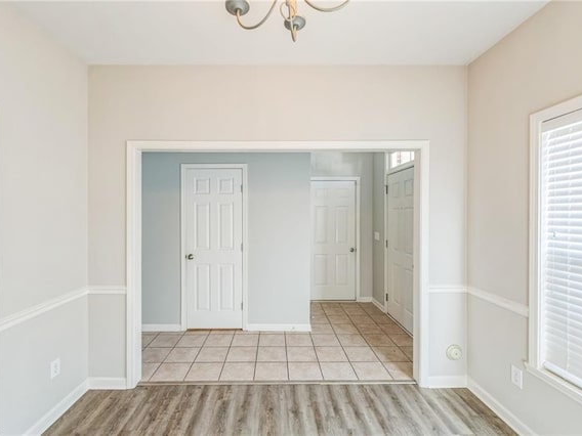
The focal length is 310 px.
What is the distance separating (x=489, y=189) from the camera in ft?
7.74

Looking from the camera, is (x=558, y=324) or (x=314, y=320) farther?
(x=314, y=320)

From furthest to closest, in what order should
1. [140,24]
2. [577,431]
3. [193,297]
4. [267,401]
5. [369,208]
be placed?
[369,208], [193,297], [267,401], [140,24], [577,431]

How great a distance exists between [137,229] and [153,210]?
1293mm

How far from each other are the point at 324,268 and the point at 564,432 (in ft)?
11.5

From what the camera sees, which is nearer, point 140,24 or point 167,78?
point 140,24

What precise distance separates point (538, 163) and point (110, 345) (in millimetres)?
3311

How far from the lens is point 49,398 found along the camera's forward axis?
81.5 inches

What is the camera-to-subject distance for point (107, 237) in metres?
2.49

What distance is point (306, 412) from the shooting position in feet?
7.27

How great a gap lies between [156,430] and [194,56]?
2.67 meters

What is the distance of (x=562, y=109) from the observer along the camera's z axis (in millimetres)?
1751

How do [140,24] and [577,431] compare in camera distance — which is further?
[140,24]

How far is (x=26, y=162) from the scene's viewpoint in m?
1.88

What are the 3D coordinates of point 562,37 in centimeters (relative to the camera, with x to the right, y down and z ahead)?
(150, -100, 177)

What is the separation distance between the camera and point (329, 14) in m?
1.92

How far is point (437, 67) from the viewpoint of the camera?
2.59 meters

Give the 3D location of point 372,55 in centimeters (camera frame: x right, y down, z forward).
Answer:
(63, -125, 242)

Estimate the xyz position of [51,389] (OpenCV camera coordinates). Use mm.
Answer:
(-1639, 1175, 2091)

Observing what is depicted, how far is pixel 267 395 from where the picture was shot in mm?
2420

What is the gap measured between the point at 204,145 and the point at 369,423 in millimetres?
2360

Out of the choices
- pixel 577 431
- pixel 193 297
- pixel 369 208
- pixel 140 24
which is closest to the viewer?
pixel 577 431

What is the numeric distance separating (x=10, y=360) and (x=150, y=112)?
6.27 feet
